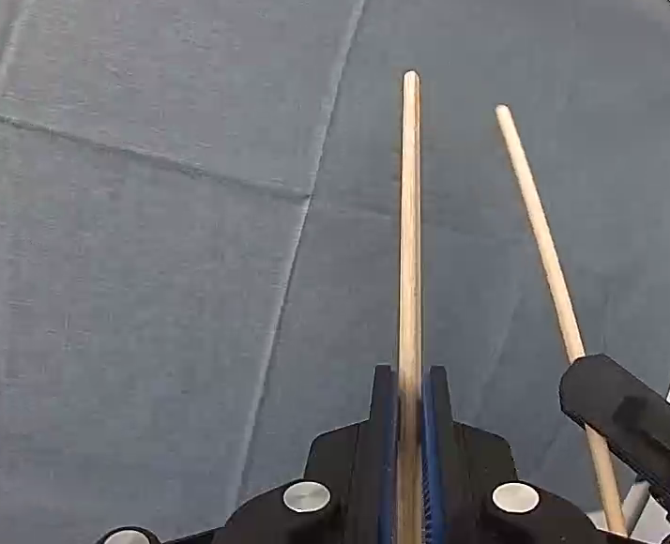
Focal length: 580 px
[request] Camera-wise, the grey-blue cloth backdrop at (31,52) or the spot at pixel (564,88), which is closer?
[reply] The grey-blue cloth backdrop at (31,52)
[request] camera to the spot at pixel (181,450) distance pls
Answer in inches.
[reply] 14.9 in
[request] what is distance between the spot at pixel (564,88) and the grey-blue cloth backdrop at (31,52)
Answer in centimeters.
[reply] 41.0 cm
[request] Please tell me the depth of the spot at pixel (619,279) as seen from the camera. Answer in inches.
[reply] 22.1 in
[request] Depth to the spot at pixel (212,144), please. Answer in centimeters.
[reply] 33.4 cm
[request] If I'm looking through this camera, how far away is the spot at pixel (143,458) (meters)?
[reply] 0.367 m
